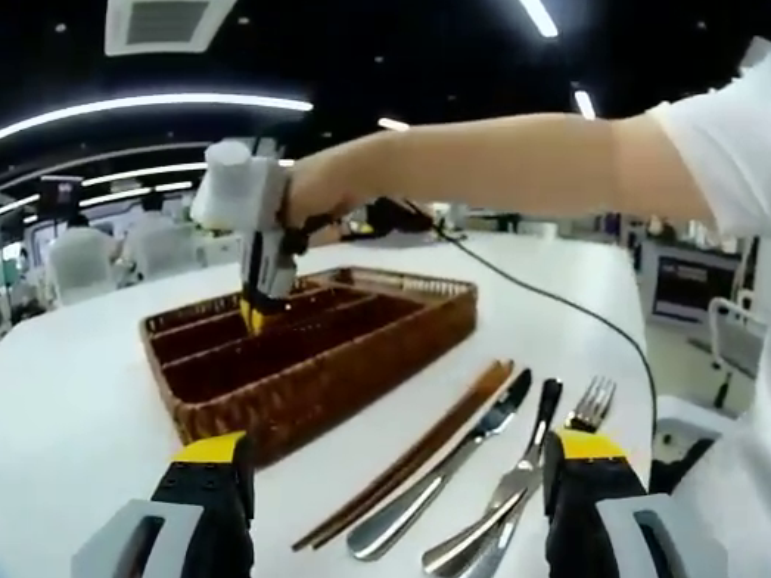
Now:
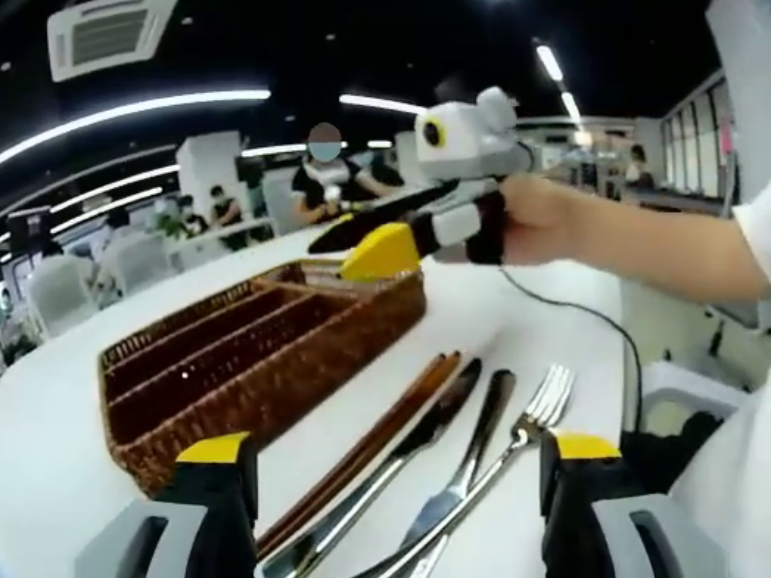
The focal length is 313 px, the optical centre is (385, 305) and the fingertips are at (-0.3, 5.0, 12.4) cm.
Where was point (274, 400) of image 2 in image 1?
[347, 382]
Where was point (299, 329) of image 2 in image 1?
[368, 324]
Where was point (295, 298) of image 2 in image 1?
[358, 297]
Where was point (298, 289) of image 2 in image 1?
[359, 290]
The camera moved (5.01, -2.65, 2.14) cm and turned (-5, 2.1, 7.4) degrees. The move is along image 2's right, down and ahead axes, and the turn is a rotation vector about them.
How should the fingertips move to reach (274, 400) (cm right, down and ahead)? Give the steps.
In image 1: (347, 382)
Lens distortion: too large to triangulate
Depth ≈ 20.1 cm
Right of the camera ≈ -7.7 cm
Down from the camera ≈ 6.6 cm
From the fingertips = (right, down, depth) - fingertips = (-7.7, 6.6, 20.1) - (-0.3, 5.0, 12.4) = (-7.4, 1.6, 7.7) cm
Is that point where the fingertips would close? no
